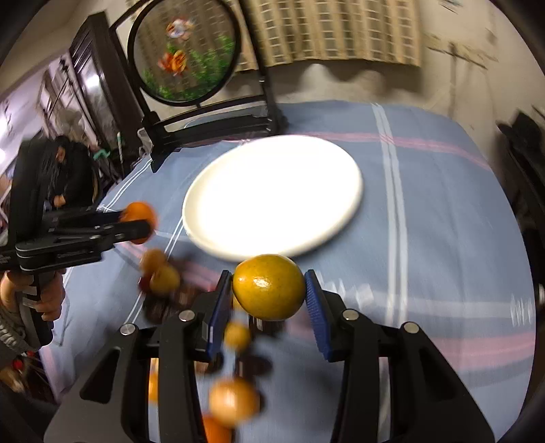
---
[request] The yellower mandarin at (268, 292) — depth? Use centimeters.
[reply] roughly 10.2 cm
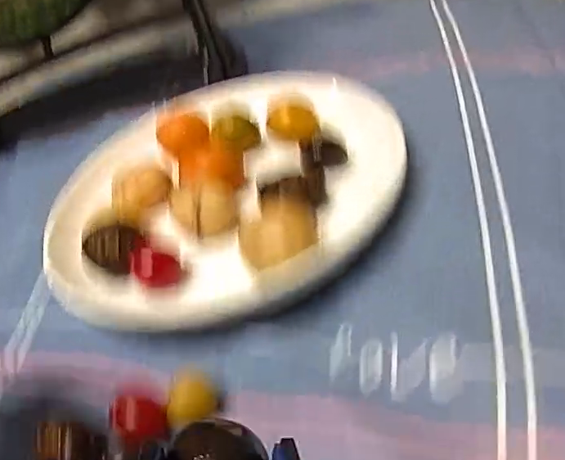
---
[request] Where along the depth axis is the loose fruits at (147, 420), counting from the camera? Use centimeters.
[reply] roughly 21.9 cm
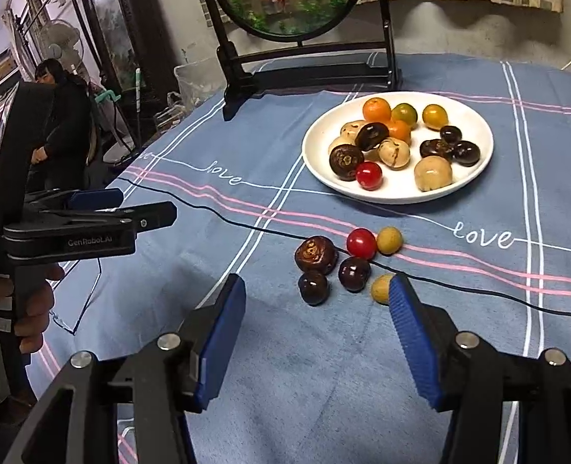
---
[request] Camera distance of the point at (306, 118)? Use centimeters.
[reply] roughly 52.3 cm
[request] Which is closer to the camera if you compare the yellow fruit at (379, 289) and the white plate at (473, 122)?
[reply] the yellow fruit
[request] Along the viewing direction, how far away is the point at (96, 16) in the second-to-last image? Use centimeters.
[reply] roughly 111.7 cm
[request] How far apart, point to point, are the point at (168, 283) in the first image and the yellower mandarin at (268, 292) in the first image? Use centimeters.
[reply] roughly 17.4 cm
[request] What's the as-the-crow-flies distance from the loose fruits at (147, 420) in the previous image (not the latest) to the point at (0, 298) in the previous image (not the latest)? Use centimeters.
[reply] roughly 21.2 cm
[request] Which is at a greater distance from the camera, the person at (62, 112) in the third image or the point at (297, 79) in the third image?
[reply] the person at (62, 112) in the third image
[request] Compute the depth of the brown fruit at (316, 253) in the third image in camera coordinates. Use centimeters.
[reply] roughly 30.2 cm
